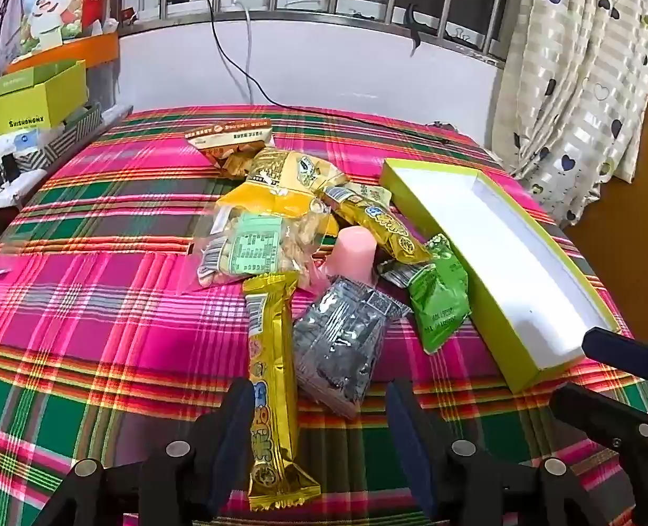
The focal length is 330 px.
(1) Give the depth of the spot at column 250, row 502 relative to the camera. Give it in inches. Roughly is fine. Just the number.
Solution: 5
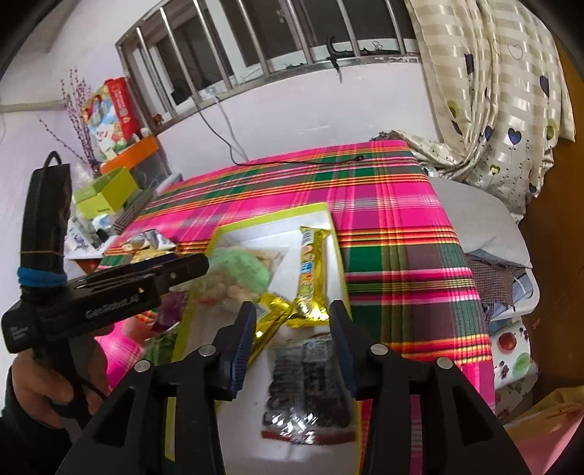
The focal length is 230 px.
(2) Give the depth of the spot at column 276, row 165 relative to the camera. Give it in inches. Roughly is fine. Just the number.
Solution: 20
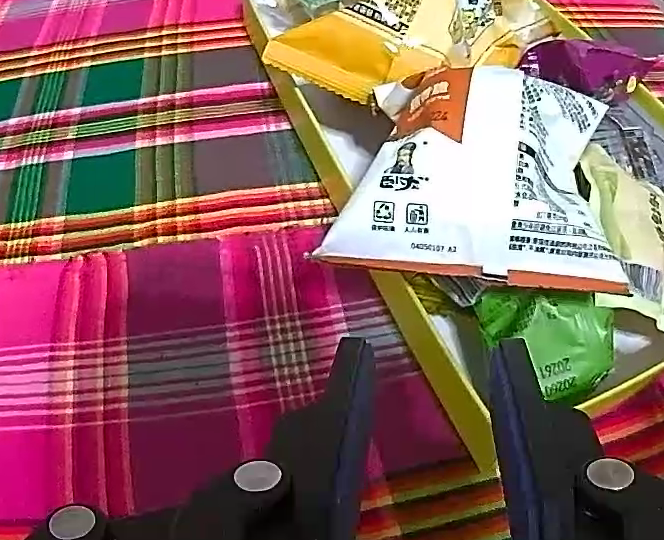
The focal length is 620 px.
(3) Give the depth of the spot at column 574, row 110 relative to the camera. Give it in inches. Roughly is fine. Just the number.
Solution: 8
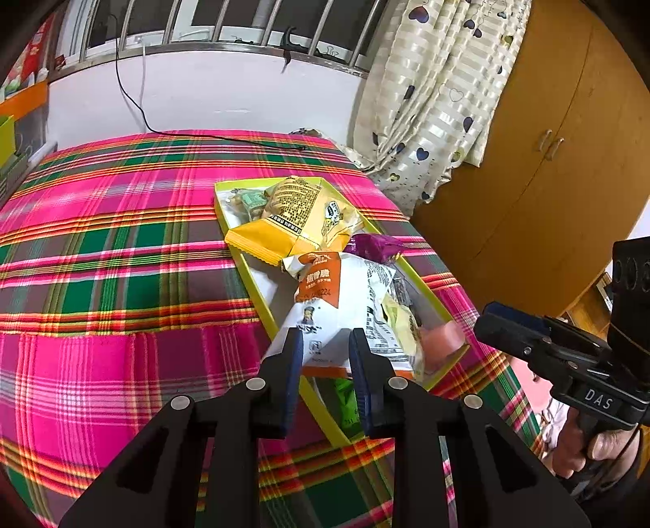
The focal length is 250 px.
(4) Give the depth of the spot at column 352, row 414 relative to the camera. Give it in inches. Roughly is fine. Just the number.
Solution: 6
